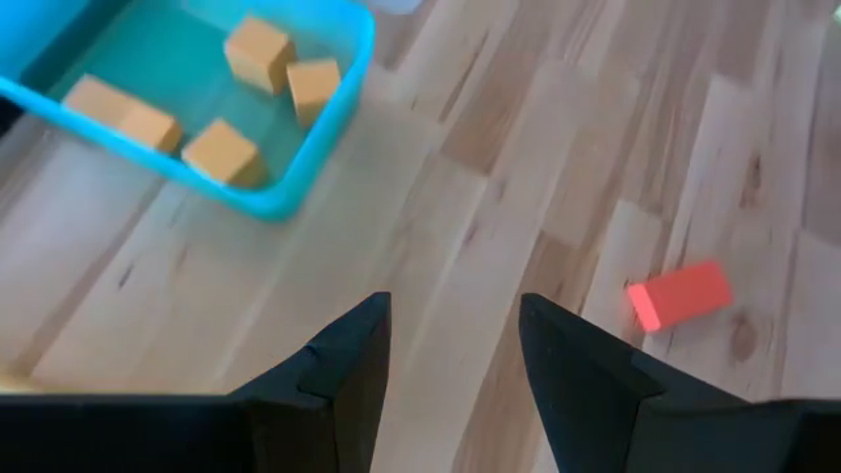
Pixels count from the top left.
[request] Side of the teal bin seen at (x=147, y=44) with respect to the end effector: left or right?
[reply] Left
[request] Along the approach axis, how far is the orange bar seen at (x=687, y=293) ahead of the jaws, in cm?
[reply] Around 14.5 cm
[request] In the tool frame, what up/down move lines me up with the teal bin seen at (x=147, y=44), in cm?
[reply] Up 8.2 cm
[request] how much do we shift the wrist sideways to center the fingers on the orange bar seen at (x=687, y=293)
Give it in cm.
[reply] Right 15.8 cm
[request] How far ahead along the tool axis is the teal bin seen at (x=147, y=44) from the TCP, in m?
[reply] Around 0.210 m
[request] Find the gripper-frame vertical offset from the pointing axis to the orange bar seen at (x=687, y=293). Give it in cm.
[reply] Down 6.8 cm
